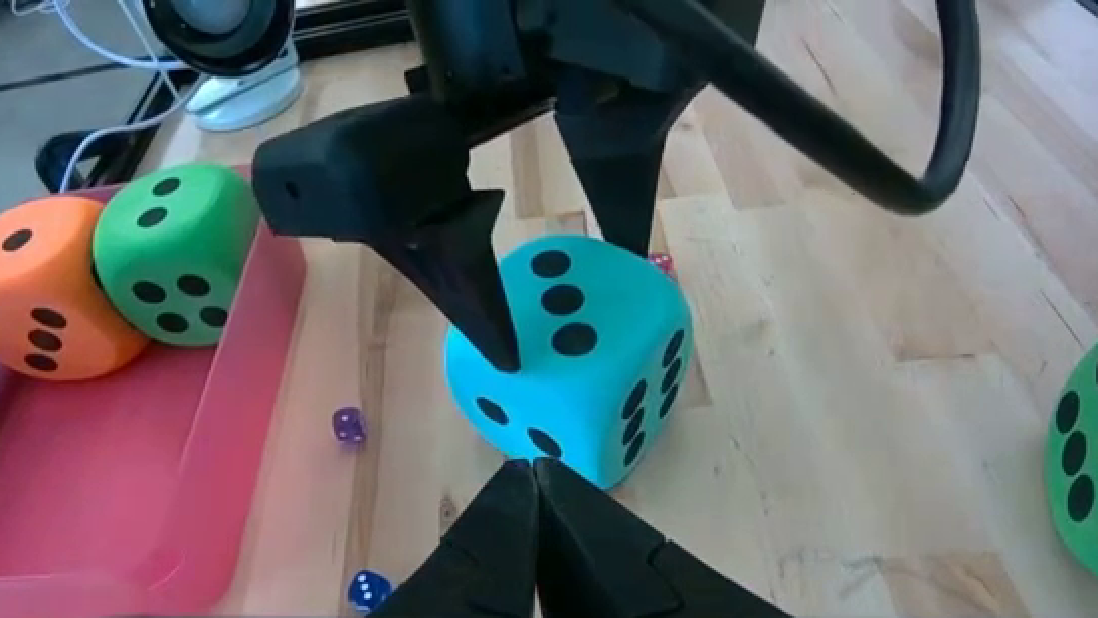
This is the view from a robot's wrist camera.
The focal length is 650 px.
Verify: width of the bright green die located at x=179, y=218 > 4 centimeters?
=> yes
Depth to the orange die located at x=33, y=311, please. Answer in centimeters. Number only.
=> 34.4
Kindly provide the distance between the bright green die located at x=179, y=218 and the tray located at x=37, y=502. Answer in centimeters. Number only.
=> 16.8
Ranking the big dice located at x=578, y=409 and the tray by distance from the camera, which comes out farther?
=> tray
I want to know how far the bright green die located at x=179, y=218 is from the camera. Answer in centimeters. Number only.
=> 33.9
